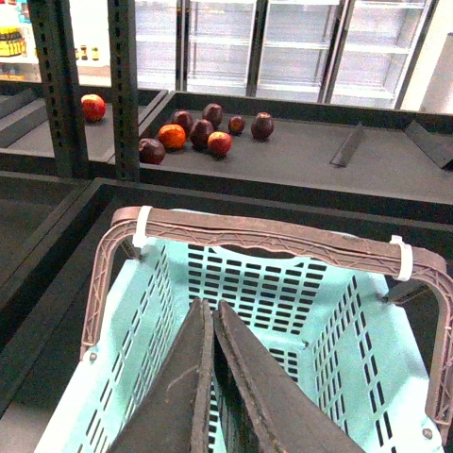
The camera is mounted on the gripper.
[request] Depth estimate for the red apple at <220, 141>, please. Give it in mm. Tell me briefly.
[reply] From the viewpoint of this photo, the red apple at <220, 141> is 1173 mm away.
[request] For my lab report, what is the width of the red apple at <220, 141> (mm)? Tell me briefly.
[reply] Width-wise, the red apple at <220, 141> comes in at 71 mm.
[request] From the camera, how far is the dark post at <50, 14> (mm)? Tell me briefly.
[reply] In this image, the depth of the dark post at <50, 14> is roughly 694 mm.
